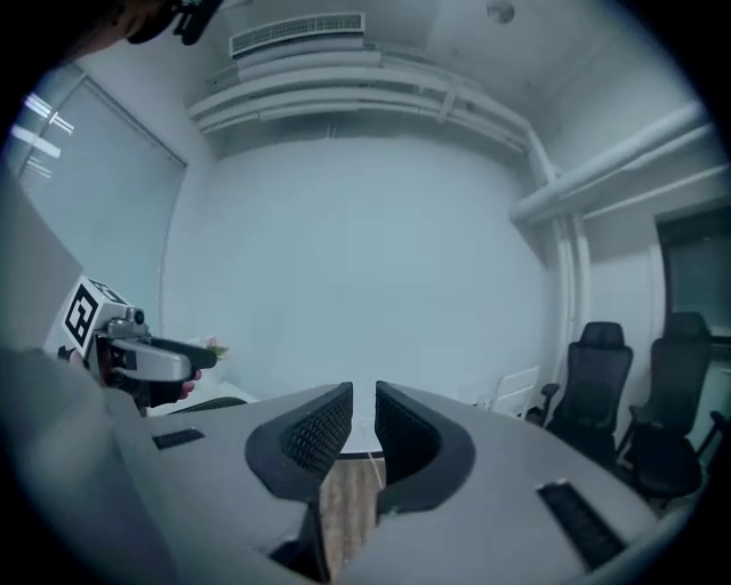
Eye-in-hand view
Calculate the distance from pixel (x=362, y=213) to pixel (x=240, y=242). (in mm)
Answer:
940
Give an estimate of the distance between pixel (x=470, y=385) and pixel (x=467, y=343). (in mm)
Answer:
377
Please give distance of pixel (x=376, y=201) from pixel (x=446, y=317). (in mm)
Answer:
994
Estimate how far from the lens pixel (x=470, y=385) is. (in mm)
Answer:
1211
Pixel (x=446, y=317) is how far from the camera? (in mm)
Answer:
1199
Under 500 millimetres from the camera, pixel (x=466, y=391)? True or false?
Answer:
false
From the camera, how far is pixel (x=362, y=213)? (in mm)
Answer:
1161
